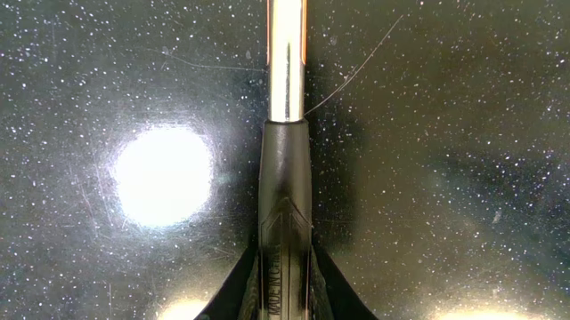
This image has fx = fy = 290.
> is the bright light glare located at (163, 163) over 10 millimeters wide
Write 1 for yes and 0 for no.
1
